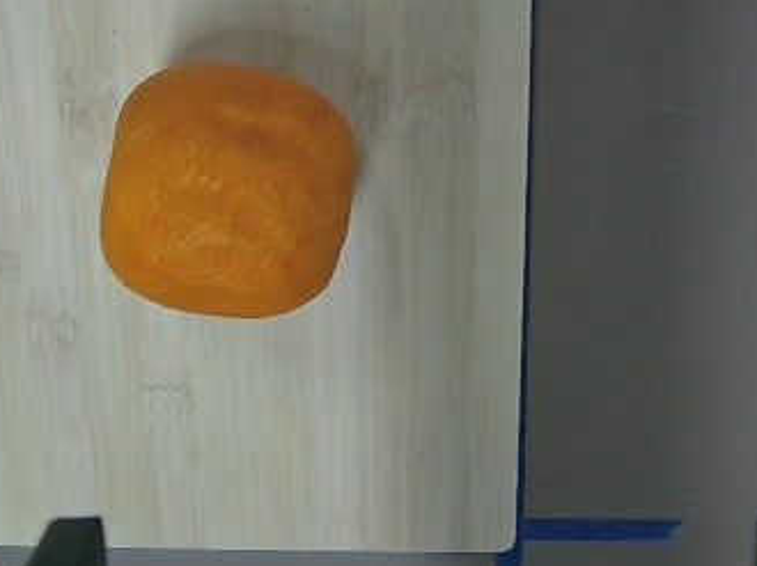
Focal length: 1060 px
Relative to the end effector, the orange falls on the left.
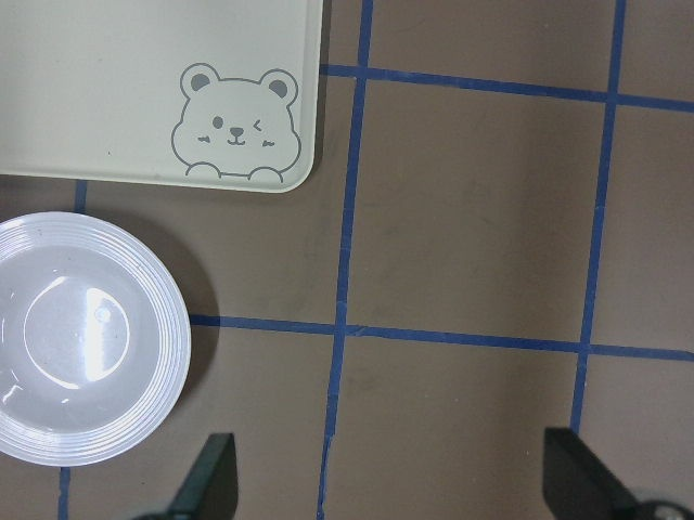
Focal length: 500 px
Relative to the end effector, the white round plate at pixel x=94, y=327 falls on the left.
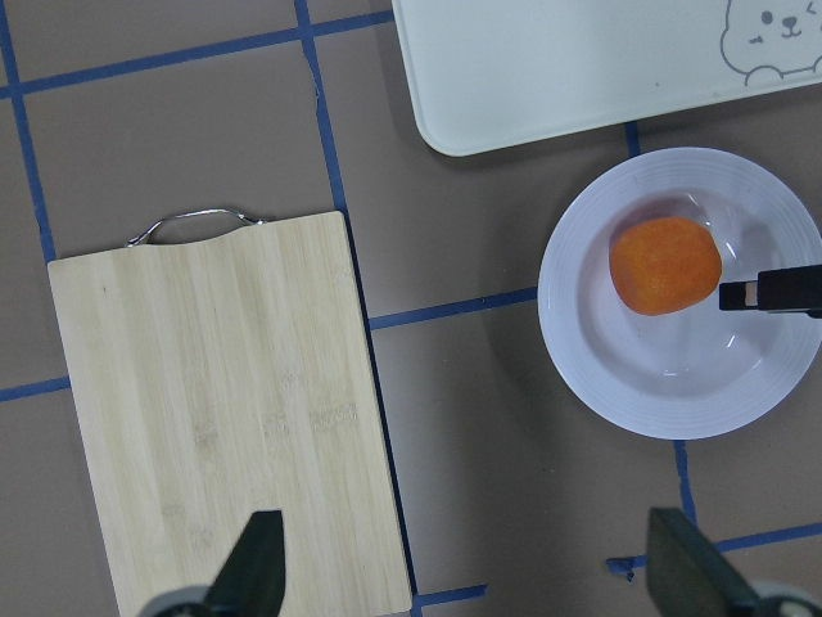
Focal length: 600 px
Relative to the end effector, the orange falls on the right.
